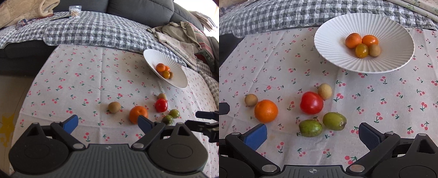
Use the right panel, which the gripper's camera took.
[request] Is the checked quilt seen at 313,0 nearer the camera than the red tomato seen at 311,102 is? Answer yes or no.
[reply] No.
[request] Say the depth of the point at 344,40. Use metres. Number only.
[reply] 0.335
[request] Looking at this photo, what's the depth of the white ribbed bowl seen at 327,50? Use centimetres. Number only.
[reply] 29.1
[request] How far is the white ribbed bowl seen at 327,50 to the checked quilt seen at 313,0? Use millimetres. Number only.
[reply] 245
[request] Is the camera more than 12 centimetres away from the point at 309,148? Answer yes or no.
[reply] Yes.
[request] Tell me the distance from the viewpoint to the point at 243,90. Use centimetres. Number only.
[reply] 30.9
